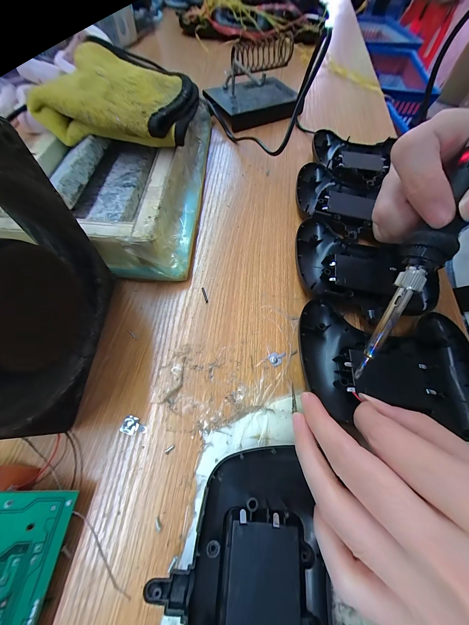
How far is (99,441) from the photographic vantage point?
0.142 meters

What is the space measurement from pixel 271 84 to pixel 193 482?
0.510m

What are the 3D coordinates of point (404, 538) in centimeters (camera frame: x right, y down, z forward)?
(6.0, 7.9, 7.7)

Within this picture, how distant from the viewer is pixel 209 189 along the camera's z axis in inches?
9.97

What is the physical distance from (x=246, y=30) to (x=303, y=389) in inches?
26.97

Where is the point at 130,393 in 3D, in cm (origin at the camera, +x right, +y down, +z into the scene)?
(-7.3, 5.7, 15.5)

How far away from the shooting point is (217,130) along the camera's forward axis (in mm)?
315

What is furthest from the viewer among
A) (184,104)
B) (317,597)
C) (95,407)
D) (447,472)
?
(184,104)

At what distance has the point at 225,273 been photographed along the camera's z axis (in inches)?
8.07

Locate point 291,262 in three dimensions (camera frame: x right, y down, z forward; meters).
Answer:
(0.055, -0.049, 0.214)

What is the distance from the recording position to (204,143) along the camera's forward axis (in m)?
0.275

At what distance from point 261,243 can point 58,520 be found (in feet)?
0.783

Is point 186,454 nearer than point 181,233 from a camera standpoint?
Yes

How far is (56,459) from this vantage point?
0.137m

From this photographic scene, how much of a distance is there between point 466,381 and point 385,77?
2440 millimetres

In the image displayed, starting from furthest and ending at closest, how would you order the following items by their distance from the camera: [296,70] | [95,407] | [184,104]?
[296,70], [184,104], [95,407]

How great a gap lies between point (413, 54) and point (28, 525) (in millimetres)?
2841

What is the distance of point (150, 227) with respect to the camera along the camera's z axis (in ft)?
0.562

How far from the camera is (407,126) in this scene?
1322mm

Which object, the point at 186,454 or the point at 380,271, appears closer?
the point at 186,454

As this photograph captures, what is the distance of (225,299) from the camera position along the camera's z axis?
192 millimetres

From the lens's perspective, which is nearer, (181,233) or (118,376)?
(118,376)

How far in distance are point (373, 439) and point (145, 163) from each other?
29.7 cm
